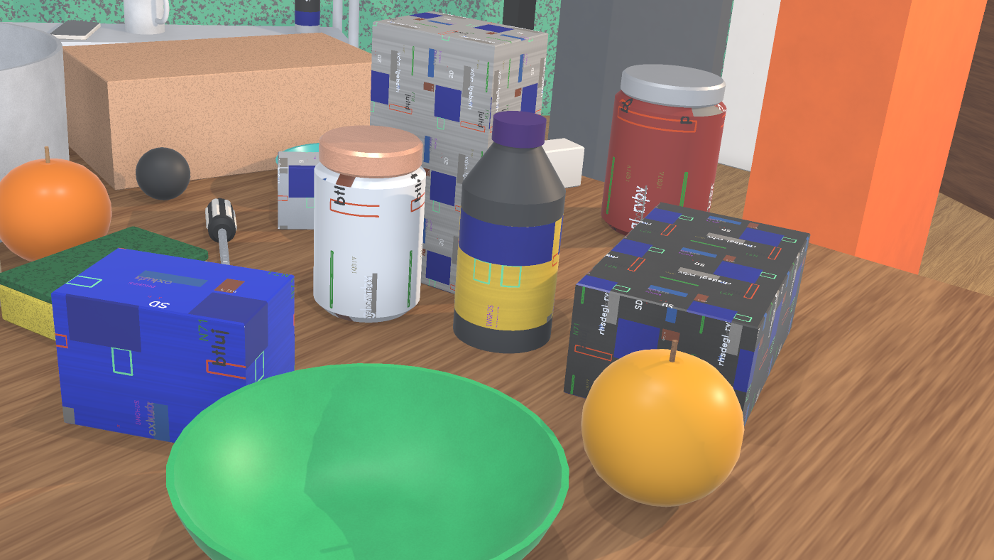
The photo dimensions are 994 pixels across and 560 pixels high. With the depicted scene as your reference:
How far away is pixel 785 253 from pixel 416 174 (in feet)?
0.725

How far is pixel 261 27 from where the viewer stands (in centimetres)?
225.5

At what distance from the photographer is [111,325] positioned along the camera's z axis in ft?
1.622

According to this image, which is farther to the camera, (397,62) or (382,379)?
(397,62)

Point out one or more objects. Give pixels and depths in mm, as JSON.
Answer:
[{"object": "screwdriver", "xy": [221, 225], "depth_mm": 735}, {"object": "ball", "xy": [162, 173], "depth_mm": 790}]

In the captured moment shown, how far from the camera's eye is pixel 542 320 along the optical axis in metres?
0.627

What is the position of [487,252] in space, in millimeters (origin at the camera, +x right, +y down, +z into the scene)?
(-5, -15, 602)

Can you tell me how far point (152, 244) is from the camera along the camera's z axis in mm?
660

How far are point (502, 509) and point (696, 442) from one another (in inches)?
3.49

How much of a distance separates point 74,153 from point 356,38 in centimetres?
130.7

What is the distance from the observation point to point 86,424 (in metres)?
0.520

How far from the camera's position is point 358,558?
0.439 meters

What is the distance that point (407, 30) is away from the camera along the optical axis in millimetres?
651

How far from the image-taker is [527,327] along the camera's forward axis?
62.1 centimetres

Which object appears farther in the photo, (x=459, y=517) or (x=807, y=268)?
(x=807, y=268)

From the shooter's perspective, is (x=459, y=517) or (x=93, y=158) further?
(x=93, y=158)

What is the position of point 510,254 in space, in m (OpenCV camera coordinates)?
(0.008, -0.015, 0.600)

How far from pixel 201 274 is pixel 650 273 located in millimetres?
235
